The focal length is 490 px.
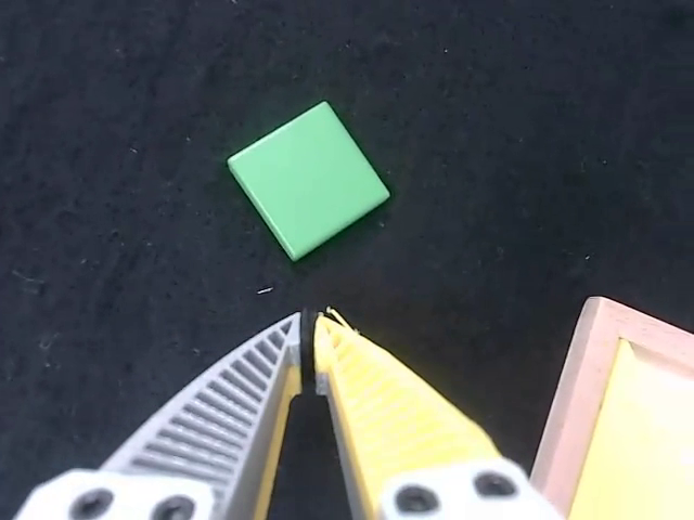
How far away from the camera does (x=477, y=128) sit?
160 millimetres

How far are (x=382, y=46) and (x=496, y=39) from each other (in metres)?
0.04

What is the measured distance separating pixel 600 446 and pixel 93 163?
0.17 m

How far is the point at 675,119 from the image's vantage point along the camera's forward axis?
169 mm

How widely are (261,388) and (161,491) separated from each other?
0.03 meters

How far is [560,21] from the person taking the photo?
0.17m

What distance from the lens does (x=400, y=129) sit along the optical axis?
0.515 ft

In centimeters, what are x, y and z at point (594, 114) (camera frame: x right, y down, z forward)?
(8.7, -4.7, 16.6)

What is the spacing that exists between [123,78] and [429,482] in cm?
13.8

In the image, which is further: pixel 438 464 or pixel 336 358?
pixel 336 358

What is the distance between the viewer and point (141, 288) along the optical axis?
14.2 centimetres

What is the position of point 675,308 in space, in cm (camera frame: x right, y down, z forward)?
(11.1, 1.8, 16.2)

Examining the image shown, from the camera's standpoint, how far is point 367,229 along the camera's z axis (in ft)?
0.50

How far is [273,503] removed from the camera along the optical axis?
0.14 meters

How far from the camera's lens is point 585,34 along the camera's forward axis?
6.65 inches

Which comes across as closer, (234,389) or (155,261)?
(234,389)

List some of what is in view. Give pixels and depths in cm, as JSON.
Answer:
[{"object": "green square", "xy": [309, 181], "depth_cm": 14.4}]
